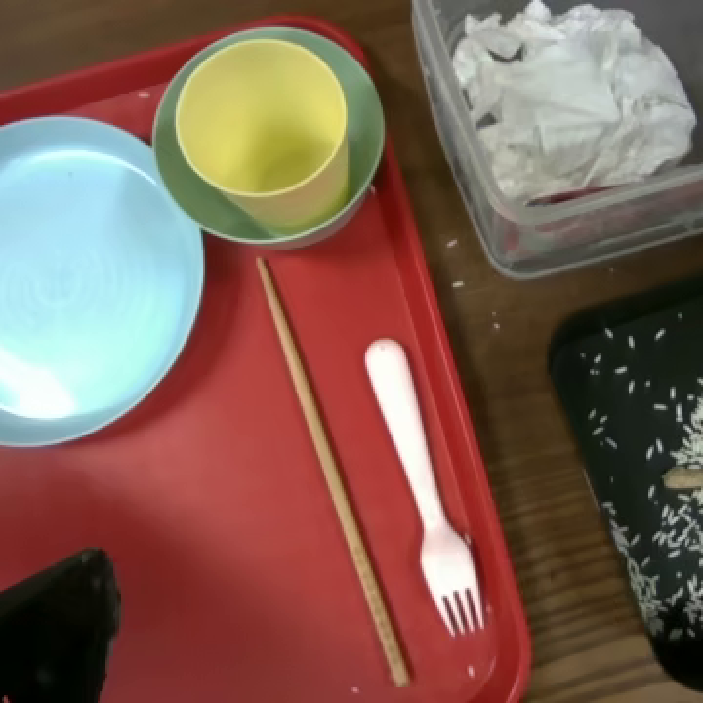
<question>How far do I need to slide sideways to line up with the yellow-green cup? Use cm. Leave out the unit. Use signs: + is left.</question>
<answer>7.5</answer>
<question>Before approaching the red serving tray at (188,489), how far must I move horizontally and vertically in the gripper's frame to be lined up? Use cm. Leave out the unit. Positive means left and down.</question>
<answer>12.6, 13.9</answer>
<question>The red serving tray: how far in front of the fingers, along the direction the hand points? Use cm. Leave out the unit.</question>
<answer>20.6</answer>
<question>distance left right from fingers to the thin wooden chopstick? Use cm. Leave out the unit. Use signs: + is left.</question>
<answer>1.4</answer>
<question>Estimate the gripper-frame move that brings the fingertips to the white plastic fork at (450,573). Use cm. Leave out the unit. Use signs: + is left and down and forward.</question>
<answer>-1.4, 16.4, 17.2</answer>
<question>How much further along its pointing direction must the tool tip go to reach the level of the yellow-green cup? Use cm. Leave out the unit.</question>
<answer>24.4</answer>
